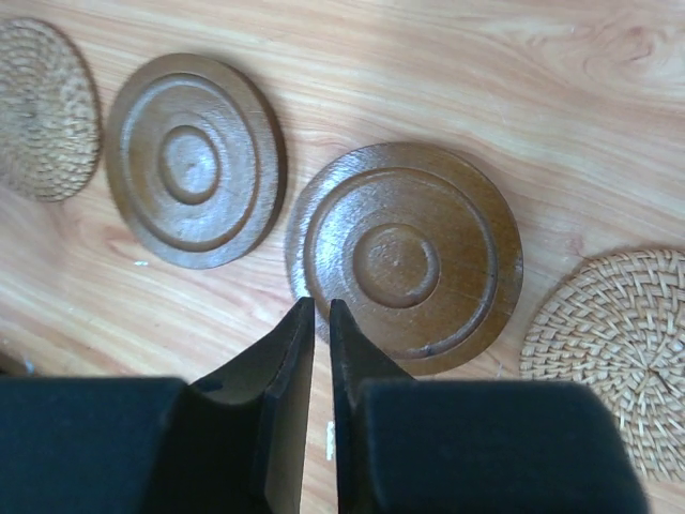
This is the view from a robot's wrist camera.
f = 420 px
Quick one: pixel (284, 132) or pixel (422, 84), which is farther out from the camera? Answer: Pixel (284, 132) is farther.
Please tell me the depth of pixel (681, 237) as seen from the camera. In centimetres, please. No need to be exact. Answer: The camera is 16 centimetres from pixel (681, 237).
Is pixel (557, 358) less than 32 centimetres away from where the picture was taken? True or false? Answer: True
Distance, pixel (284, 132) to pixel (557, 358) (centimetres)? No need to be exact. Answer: 16 centimetres or so.
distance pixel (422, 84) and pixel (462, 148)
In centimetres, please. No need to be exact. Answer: It's about 3 centimetres.
